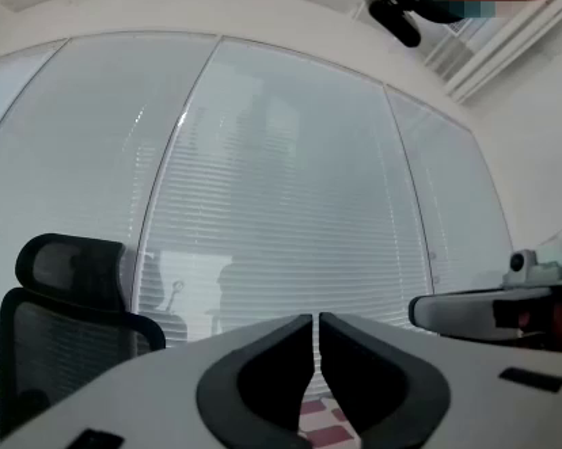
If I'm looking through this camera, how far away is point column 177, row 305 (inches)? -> 21.3 in
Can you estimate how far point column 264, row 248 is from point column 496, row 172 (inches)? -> 78.7 in
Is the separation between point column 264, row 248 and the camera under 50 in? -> yep
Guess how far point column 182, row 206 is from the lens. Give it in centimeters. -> 62.3 cm
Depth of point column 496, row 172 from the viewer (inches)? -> 45.0 in
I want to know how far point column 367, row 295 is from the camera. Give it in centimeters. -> 65.1 cm
